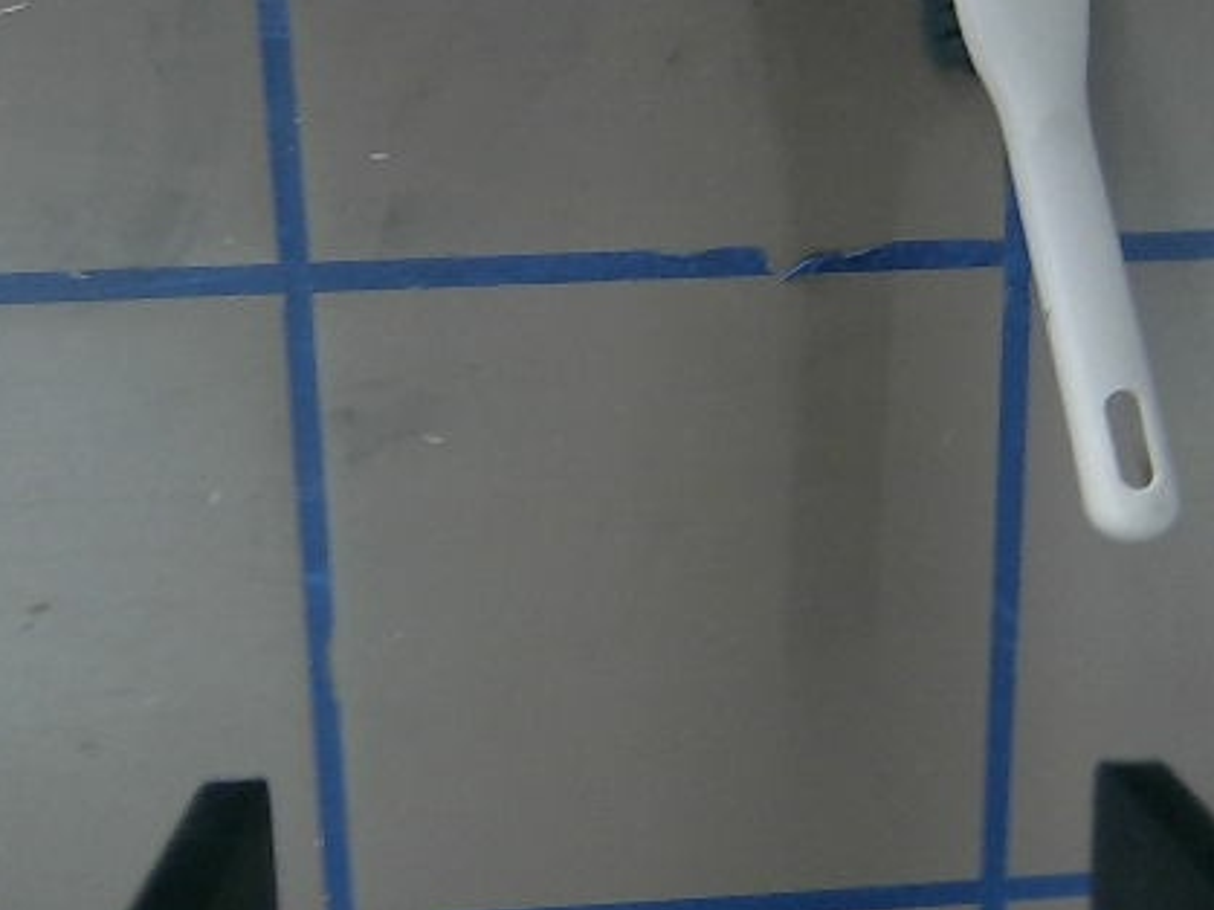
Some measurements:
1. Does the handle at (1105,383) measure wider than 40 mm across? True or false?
False
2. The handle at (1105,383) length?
120 mm
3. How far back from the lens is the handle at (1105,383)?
369 mm
